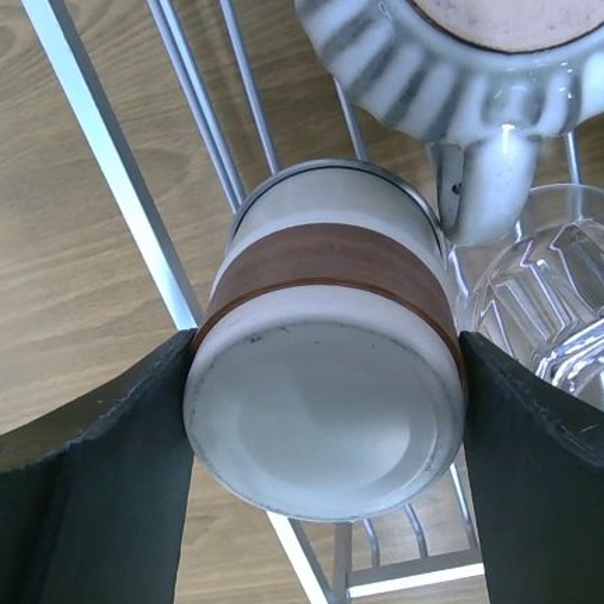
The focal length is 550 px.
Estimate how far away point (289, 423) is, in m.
0.120
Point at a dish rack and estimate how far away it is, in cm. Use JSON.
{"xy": [330, 596], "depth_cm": 22.5}
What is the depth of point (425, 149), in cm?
23.4
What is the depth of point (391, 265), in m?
0.123
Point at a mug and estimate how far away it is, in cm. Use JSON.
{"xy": [324, 414], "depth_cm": 11.8}
